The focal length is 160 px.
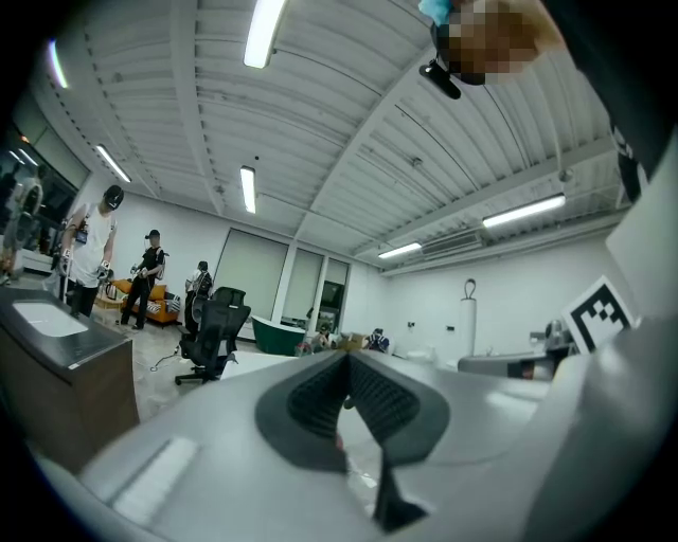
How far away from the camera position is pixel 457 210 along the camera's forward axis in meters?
1.958

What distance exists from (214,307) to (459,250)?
395.9 cm

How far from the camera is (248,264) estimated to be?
3.579m

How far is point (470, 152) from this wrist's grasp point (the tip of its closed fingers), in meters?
2.273

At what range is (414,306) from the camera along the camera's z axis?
13.498 ft

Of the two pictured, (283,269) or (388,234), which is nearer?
(388,234)

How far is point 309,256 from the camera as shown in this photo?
4.359 metres

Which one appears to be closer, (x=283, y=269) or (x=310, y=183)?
(x=310, y=183)

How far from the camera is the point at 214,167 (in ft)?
6.211

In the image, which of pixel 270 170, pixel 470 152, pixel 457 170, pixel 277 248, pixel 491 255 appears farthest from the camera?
pixel 277 248

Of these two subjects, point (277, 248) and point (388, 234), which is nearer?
point (388, 234)

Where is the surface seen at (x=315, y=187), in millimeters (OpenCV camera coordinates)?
(-447, -1319, 2341)

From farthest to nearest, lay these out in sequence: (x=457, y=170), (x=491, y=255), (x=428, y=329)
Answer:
(x=428, y=329) > (x=491, y=255) > (x=457, y=170)

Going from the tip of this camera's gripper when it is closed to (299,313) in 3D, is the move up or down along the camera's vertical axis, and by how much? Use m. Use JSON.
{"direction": "down", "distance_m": 1.078}

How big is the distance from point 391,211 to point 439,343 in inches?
121.73

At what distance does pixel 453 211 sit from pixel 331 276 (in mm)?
3485

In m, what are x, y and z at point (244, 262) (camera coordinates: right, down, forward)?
(-2.430, -0.217, 3.539)

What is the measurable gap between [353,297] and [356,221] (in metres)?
2.354

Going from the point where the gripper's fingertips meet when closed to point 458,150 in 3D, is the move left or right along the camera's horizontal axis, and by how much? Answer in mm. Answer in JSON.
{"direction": "right", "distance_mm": 1260}

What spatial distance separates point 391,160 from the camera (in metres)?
1.656

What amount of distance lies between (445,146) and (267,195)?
255.3cm

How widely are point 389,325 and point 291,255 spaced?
3.533 m

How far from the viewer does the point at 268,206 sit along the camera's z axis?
301.1 cm

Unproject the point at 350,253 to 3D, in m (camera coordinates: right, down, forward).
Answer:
(0.196, -0.504, 4.598)

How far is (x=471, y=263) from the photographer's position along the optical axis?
2989mm

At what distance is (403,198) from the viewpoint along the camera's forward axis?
7.438 feet

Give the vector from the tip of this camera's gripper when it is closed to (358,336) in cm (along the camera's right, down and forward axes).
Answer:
(33.0, 140.4, 328.1)
